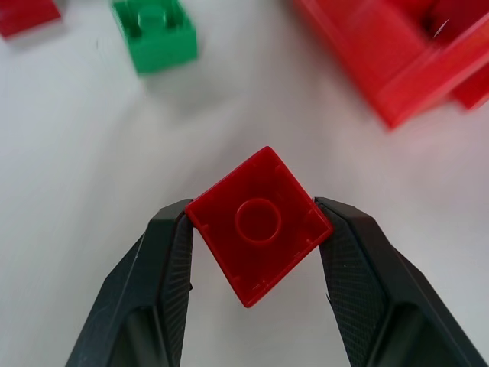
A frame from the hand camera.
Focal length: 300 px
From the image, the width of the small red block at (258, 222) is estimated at 3 cm.
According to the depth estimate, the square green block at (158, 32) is 14 cm from the camera.
